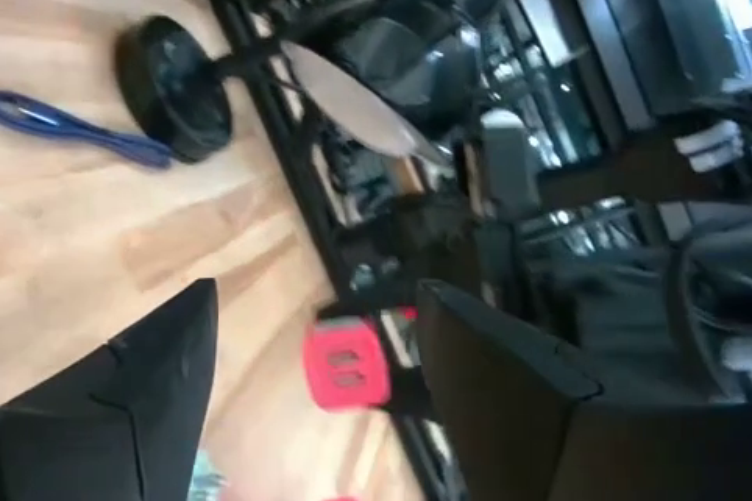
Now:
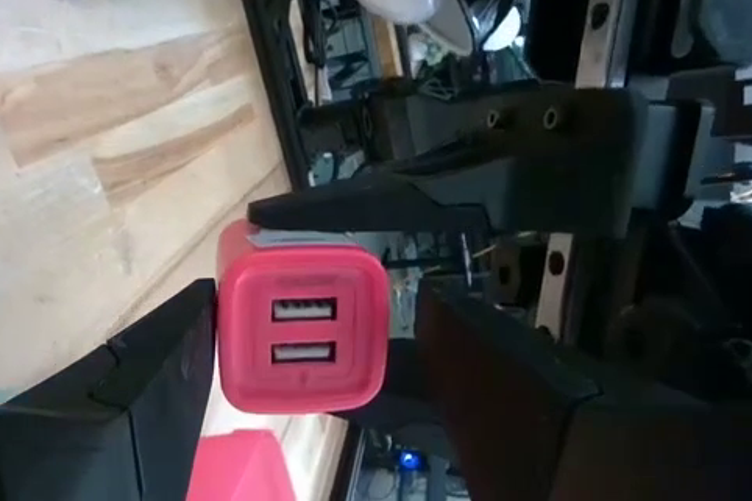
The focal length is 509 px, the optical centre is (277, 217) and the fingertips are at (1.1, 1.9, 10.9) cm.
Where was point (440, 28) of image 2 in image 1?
[428, 155]
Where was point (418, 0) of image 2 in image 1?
[404, 141]
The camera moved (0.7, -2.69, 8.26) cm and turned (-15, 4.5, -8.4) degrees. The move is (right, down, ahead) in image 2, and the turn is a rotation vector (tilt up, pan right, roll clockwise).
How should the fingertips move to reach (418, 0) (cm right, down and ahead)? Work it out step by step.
In image 1: (404, 141)
Lens distortion: small
Corrected for the turn = (404, 141) rotated by (15, -4.5, 8.4) degrees = (390, 17)
Shift in x = 390 - 418 = -28 px
Pixels from centre = 390 - 277 = 113 px
Depth = (focal length * move right - pixels from centre * move ahead) / shift = (509 * 0.7 - 113 * 8.26) / (-28) = (356.3 - 933.38) / (-28) = -577.08 / (-28) = 20.6 cm
Right of the camera ≈ 5.8 cm
Down from the camera ≈ -8.9 cm
Offset = (right, down, depth) - fingertips = (5.8, -8.9, 20.6) - (1.1, 1.9, 10.9) = (4.7, -10.8, 9.7) cm
Is that point where the fingertips would close? no
